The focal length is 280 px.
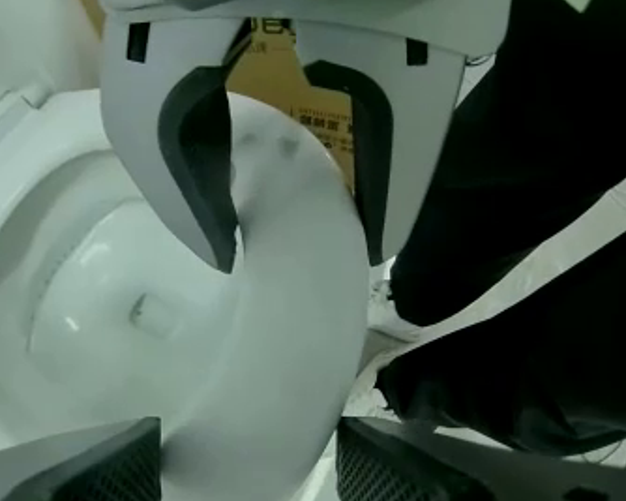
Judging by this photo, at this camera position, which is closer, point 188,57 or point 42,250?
point 188,57

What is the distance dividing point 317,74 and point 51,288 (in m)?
0.46

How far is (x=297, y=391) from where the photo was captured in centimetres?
9.5

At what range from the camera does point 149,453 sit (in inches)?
2.55

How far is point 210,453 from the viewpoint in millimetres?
81

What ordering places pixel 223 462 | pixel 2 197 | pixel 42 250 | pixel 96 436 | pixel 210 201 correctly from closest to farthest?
pixel 96 436 < pixel 223 462 < pixel 210 201 < pixel 2 197 < pixel 42 250

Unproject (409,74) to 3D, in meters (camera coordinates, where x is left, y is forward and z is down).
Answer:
(-0.029, 0.077, -0.051)

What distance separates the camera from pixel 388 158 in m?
0.10

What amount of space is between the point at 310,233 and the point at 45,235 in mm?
400

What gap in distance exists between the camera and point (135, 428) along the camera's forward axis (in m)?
0.07

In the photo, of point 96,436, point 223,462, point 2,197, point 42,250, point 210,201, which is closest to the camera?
point 96,436

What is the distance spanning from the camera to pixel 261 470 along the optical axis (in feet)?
0.27

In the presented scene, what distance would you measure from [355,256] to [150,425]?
0.324 feet

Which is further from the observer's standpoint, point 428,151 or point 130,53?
point 428,151

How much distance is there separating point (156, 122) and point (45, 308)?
16.46 inches

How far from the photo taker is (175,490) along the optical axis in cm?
7.4

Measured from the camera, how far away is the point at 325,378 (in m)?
0.10

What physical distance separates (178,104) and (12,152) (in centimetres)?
40.0

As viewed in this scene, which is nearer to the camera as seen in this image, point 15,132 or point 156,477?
point 156,477

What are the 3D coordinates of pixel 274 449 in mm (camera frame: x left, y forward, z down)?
(11, 85, 70)

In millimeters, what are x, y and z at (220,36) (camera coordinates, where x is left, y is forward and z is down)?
(22, 64, -58)

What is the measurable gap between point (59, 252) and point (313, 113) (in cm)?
62.6

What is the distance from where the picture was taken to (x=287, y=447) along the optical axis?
87mm
